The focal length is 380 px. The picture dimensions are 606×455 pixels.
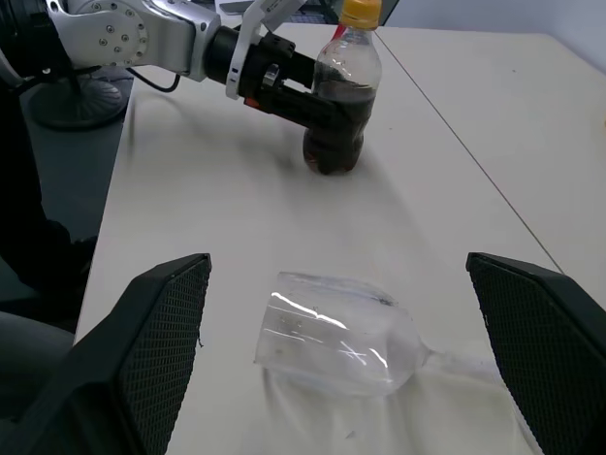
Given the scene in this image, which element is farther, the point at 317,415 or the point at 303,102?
the point at 303,102

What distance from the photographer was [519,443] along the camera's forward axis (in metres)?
0.234

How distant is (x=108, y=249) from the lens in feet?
0.976

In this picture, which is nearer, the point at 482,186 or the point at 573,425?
the point at 573,425

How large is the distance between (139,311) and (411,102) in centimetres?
52.1

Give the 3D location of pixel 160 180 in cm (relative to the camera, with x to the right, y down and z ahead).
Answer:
(-13.2, -4.3, 35.2)

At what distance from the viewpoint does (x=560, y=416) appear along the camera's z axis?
67mm

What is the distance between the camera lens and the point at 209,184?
35.6 cm

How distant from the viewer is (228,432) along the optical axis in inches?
8.57

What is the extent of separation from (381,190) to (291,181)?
9.1 centimetres

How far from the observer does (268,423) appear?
0.224 meters

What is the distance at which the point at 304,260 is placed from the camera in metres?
0.309

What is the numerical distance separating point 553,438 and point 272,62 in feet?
1.081

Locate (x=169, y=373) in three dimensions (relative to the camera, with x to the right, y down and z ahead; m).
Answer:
(-0.025, 0.028, 0.072)

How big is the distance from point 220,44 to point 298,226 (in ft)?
0.577

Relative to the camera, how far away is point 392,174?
40.2 cm

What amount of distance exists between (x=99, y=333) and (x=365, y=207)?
316mm

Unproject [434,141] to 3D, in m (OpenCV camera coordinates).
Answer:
(0.159, -0.104, 0.458)

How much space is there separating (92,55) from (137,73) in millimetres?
152

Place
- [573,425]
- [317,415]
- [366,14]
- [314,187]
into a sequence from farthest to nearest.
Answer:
[314,187] > [366,14] > [317,415] > [573,425]

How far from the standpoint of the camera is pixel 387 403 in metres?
0.240

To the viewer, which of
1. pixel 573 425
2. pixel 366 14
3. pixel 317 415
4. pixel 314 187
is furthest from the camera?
pixel 314 187
